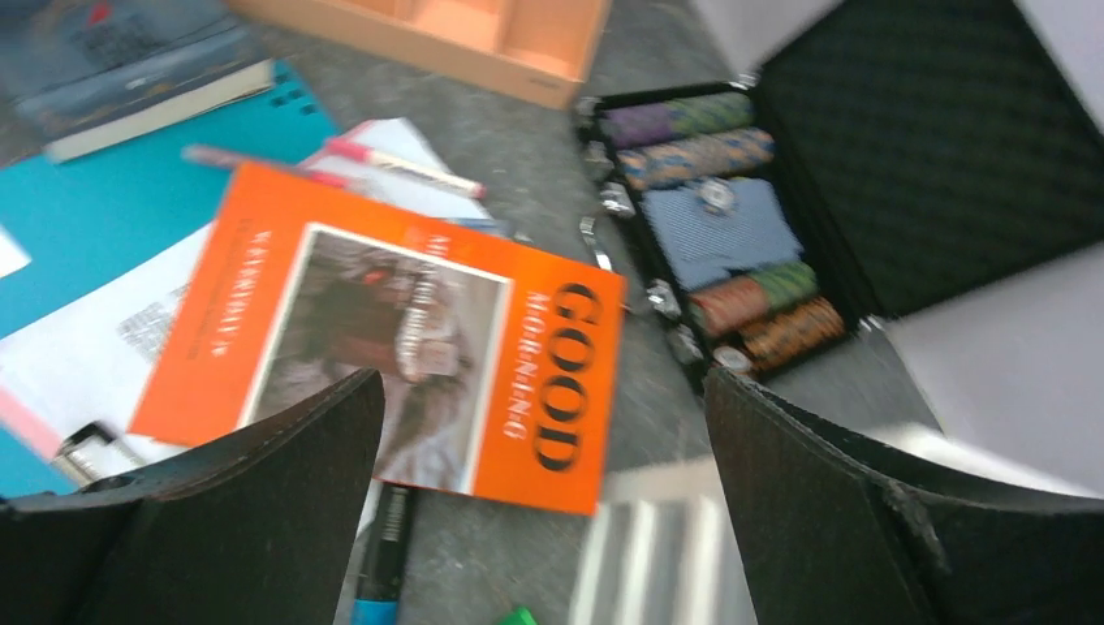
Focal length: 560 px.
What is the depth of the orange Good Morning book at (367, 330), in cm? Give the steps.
Physical span ≈ 26.9 cm
Edges: (186, 299), (613, 373)
Apparent span = √((613 − 186)² + (373 − 299)²) = 433 px
Depth = focal length × physical span ÷ apparent span = 560 × 26.9 ÷ 433 = 34.8 cm
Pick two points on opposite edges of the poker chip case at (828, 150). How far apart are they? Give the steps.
Physical span ≈ 29.5 cm
Edges: (789, 44), (891, 319)
Apparent span = √((891 − 789)² + (319 − 44)²) = 293 px
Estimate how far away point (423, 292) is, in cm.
36.9
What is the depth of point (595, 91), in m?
0.569
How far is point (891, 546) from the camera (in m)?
0.069
